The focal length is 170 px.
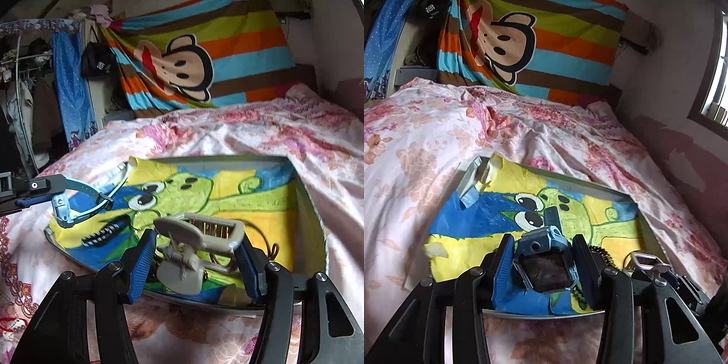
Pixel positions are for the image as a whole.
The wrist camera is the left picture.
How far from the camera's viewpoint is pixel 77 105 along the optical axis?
3.252 feet

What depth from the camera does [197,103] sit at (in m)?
1.31

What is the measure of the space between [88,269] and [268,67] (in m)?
1.62

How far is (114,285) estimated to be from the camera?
0.208ft

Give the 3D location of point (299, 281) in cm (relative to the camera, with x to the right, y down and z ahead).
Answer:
(5.7, 4.8, 5.9)

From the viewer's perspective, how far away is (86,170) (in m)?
0.37

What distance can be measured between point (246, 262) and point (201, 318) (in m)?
0.07

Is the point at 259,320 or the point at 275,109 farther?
the point at 275,109

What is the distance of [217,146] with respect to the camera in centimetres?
46.5

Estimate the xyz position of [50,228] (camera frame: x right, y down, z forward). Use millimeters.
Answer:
(-213, 71, 209)

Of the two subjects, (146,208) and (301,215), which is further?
(146,208)

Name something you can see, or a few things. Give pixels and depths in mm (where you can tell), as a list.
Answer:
- watch [64,208]: 148 mm
- red cord trinket [9,326]

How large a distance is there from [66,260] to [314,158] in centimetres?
57.1

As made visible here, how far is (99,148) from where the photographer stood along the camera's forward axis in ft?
1.56

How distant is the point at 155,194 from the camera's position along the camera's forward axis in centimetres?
29.3

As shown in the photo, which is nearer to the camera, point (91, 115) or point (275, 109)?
point (275, 109)

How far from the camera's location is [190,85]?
130.0 cm

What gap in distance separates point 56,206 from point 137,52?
158.9 cm
